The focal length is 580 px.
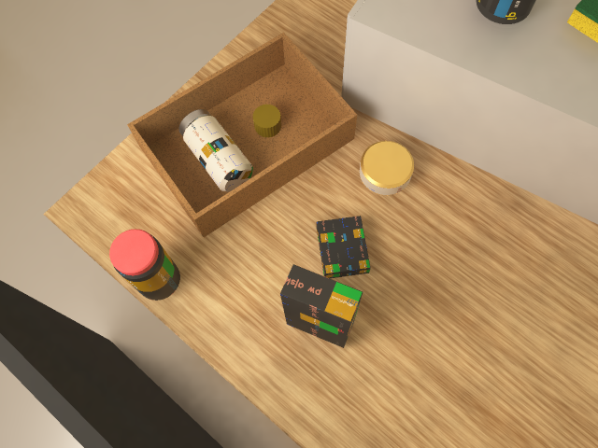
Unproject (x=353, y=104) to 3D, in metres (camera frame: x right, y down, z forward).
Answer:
(0.093, -0.205, 0.980)

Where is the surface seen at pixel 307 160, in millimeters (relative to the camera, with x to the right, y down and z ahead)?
(14, -102, 920)

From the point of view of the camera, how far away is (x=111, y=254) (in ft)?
2.474

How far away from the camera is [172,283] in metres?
0.846

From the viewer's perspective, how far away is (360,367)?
830 millimetres

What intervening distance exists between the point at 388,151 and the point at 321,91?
0.150 meters

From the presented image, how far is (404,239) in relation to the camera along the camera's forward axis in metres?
0.900

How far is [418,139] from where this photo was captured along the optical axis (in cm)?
96.5

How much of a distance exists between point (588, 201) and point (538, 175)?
3.19 inches

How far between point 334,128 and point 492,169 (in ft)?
0.874

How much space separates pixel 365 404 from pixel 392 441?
6.0 centimetres

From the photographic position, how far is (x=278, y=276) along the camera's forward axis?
2.897ft

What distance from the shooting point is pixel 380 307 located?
0.861m

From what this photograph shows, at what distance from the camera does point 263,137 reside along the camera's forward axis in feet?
3.185

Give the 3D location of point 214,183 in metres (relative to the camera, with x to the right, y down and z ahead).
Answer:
(-0.138, -0.066, 0.941)

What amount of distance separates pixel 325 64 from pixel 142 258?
0.497 m

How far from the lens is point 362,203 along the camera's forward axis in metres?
0.925
